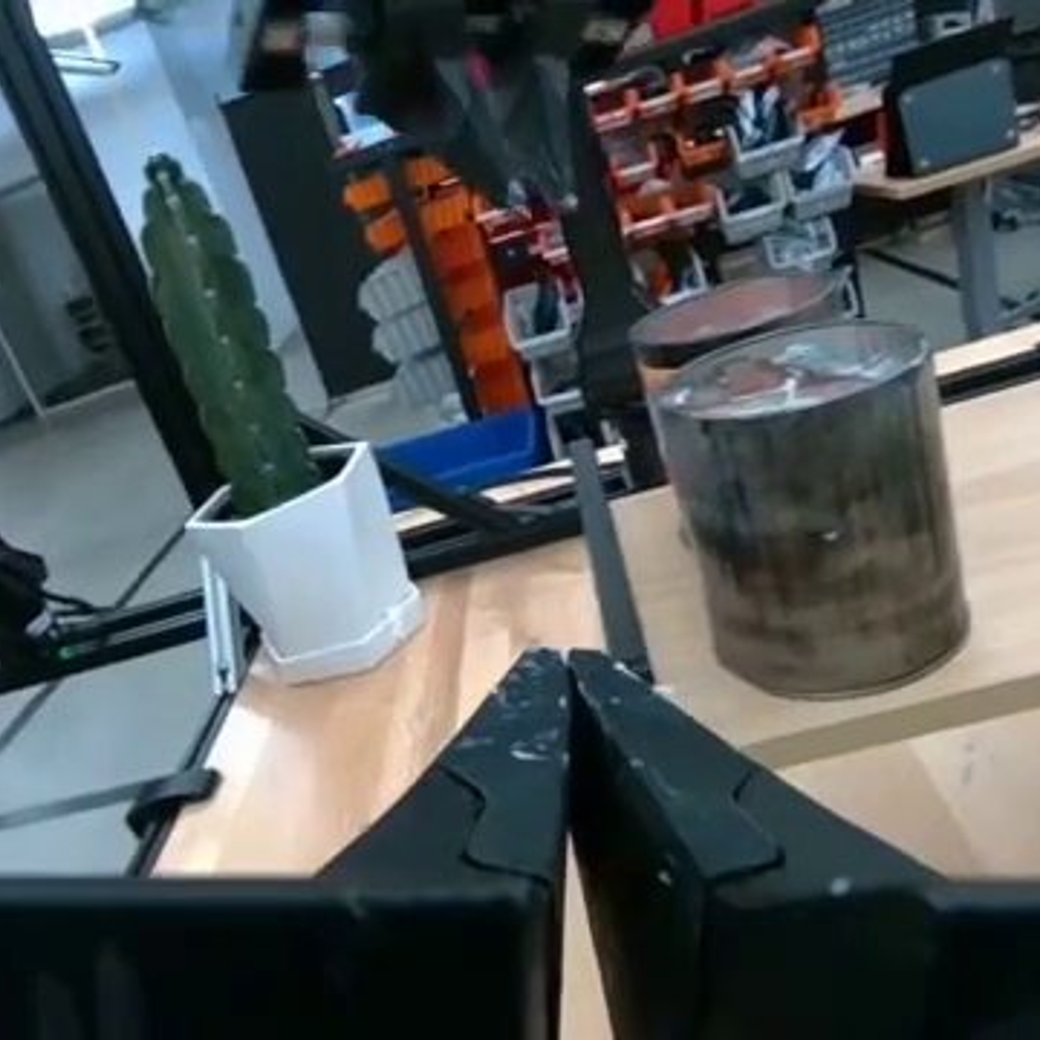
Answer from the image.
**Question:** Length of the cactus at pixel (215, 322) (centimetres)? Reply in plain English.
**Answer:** A ruler laid along the cactus at pixel (215, 322) would read about 24.3 cm.

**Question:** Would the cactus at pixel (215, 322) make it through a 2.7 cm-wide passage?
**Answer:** no

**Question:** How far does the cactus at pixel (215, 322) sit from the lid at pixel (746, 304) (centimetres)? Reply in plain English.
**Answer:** The distance separating the lid at pixel (746, 304) and the cactus at pixel (215, 322) is roughly 38.6 cm.

